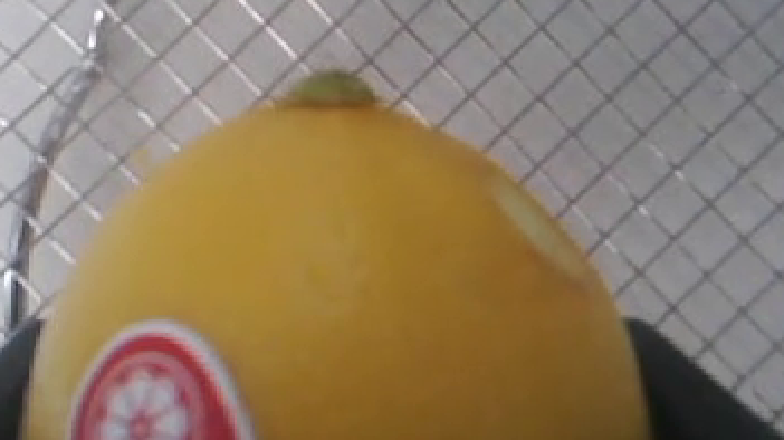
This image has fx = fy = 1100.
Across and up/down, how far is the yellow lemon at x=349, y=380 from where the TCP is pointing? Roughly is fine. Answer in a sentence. Pointing the fingers straight at the yellow lemon at x=349, y=380 calls for a shift of 0 inches right and 1 inch up.
